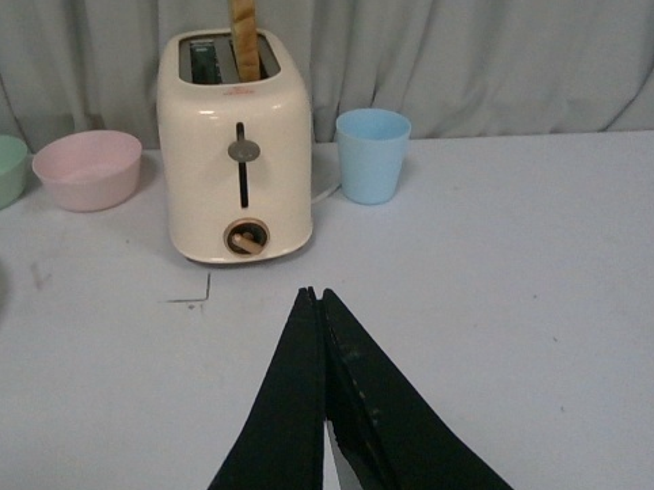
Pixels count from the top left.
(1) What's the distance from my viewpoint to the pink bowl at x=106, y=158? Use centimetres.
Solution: 64.4 cm
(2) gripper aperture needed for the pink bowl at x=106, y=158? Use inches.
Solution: 4.5 in
